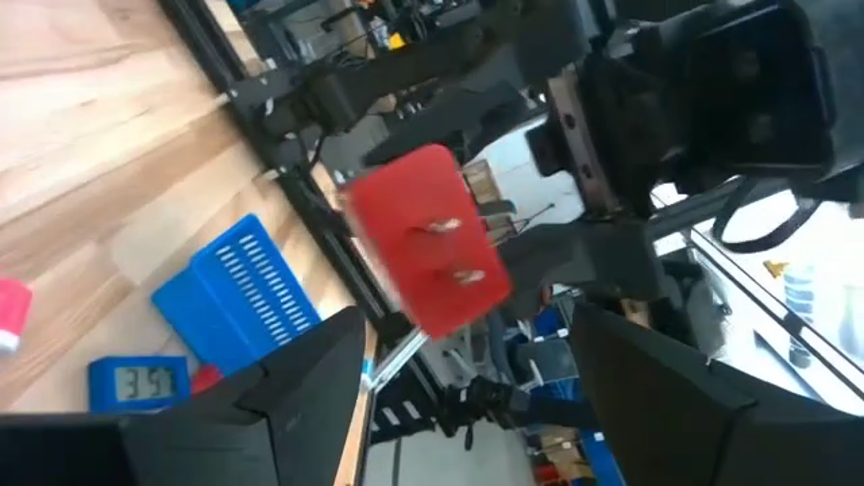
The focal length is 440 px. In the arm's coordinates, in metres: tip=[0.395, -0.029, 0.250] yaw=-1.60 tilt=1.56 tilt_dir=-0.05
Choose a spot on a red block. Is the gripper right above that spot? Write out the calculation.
Red block: at (409, 201)
Spot straight below the gripper: left of the image
Offset right in the image ≈ -0.031 m (measured parallel to the ground, though from here the point appears right of the landing spot)
Offset up in the image ≈ 0.014 m
Image right, in the arm's axes = (cos(yaw), sin(yaw)) = (cos(-1.60), sin(-1.60)) = (-0.029, -1.000)
Image up, in the arm's axes = (-sin(yaw), cos(yaw)) = (1.000, -0.029)
Move = offset right × image right + offset up × image up = -0.031 × (-0.029, -1.000) + 0.014 × (1.000, -0.029) = (0.015, 0.031) m
Target = tip + move = (0.395, -0.029) + (0.015, 0.031) = (0.410, 0.002) m
Length of the move = √(0.015² + 0.031²) = 0.034 m
Lined up (within 0.02 m)? 0.034 ≥ 0.02, so no
